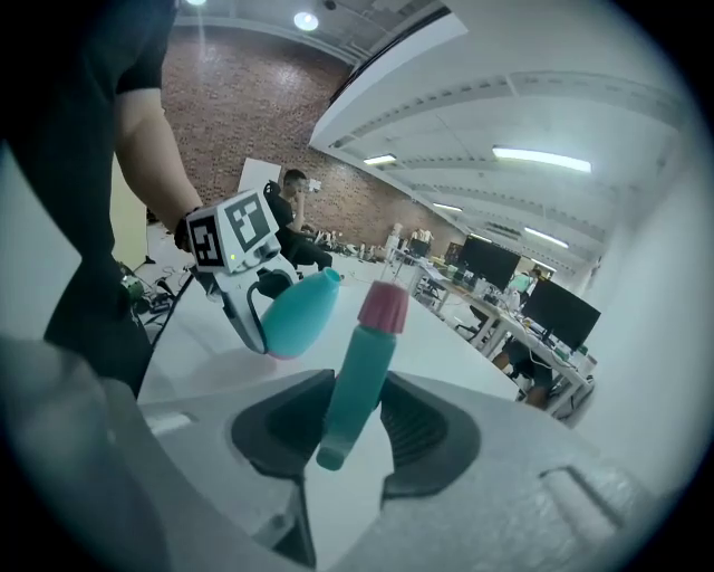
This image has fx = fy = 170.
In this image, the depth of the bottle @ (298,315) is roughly 18.4 cm.
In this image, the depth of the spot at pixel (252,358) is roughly 23.8 cm.
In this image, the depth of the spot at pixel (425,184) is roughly 472.8 cm.
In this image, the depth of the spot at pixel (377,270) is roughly 392.2 cm.
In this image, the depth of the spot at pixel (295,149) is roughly 329.9 cm.
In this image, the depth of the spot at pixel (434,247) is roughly 703.9 cm.
